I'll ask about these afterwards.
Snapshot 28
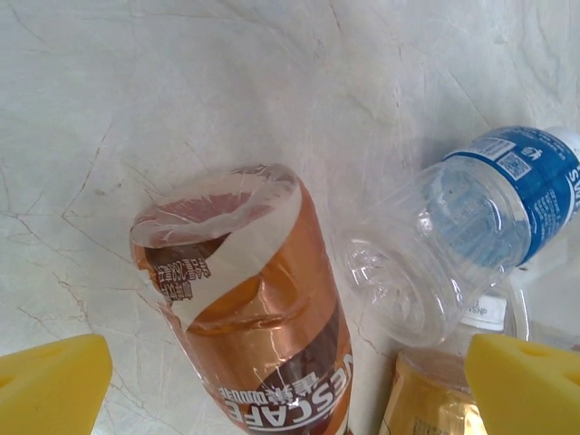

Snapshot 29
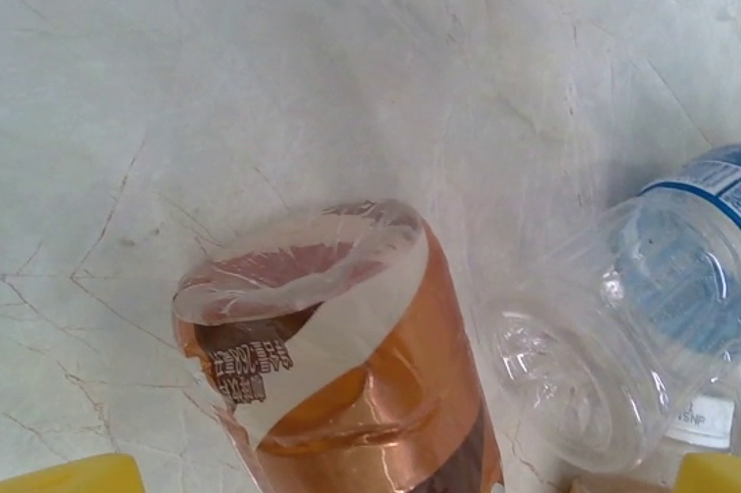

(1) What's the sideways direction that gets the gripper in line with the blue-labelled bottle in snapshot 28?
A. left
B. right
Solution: B
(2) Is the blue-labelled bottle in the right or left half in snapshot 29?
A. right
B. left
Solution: A
